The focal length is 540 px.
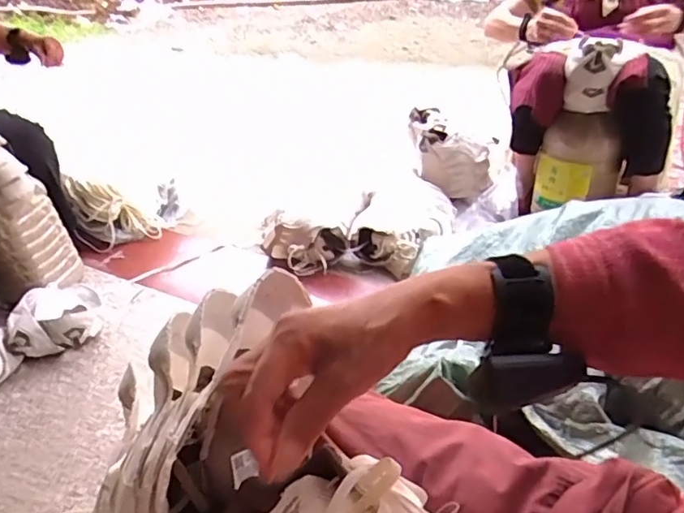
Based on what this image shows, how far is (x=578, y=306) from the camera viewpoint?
34.3 centimetres

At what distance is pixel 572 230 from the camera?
38.43 inches

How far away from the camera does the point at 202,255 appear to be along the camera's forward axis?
1453 mm

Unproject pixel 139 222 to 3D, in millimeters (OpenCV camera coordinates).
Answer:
(-587, -100, 1558)

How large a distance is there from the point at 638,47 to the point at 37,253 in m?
1.650

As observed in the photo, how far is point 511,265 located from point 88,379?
1.069 metres

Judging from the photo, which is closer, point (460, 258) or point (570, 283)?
point (570, 283)

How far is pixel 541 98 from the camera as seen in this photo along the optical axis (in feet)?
4.396

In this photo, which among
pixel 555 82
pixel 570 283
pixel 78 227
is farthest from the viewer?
pixel 78 227

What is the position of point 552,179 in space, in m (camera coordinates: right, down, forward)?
(0.572, -0.208, 1.451)

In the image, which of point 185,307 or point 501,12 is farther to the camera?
point 501,12

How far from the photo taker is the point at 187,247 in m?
1.545

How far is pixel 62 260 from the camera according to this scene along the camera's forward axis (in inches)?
54.89

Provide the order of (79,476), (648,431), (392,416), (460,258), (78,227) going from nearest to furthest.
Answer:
(392,416) < (648,431) < (79,476) < (460,258) < (78,227)

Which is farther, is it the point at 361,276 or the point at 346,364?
the point at 361,276

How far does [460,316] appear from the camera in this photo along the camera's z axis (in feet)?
1.080

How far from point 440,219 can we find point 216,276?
62.3 centimetres

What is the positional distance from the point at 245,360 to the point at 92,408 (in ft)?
2.947

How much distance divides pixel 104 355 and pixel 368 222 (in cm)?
68.8

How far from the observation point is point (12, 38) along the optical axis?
143.6 centimetres

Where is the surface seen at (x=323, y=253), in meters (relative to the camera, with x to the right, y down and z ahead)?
(-0.046, -0.007, 1.315)

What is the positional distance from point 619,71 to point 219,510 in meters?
1.285

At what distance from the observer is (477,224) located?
1.568m
